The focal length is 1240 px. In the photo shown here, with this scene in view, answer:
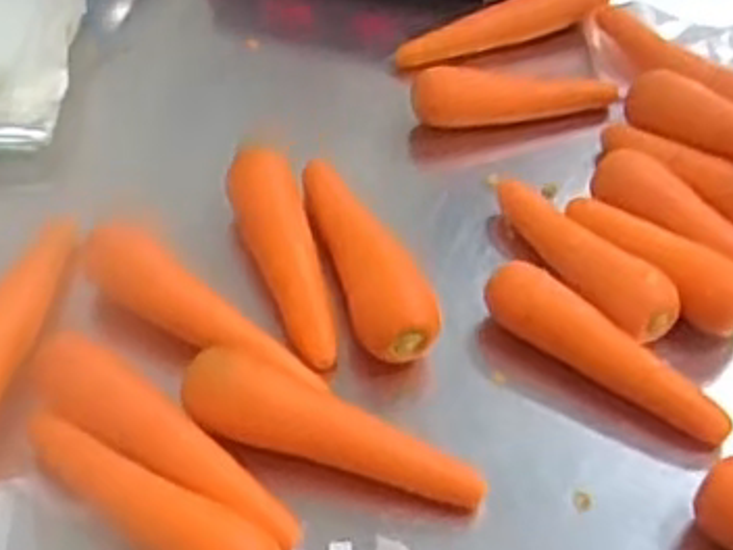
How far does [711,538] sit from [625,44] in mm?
428

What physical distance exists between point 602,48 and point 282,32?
0.967 ft

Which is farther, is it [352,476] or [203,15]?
[203,15]

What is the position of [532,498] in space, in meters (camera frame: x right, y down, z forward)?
(0.089, 0.121, 0.674)

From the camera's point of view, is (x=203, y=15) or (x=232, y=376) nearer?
(x=232, y=376)

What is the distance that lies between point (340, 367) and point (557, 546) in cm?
17.8

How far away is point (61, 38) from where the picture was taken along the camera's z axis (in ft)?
2.902

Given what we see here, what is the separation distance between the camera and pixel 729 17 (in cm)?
105.4

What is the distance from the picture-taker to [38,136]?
2.729ft

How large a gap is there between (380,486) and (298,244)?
0.167m

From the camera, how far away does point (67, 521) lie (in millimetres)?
636

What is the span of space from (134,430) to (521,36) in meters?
0.487

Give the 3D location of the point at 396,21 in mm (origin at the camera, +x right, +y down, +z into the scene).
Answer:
(26, -219, 1069)

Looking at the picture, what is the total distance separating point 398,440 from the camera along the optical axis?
2.198ft

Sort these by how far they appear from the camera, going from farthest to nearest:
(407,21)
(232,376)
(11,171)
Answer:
(407,21)
(11,171)
(232,376)

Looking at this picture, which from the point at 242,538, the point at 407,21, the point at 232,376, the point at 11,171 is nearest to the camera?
the point at 242,538

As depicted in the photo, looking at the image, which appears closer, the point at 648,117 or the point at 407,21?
the point at 648,117

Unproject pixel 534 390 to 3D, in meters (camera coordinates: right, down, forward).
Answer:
(0.097, 0.067, 0.722)

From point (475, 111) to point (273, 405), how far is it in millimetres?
310

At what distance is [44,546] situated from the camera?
0.628 meters

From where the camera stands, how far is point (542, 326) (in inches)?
28.82

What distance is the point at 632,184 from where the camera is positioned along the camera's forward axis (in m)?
0.793

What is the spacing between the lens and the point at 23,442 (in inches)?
26.29
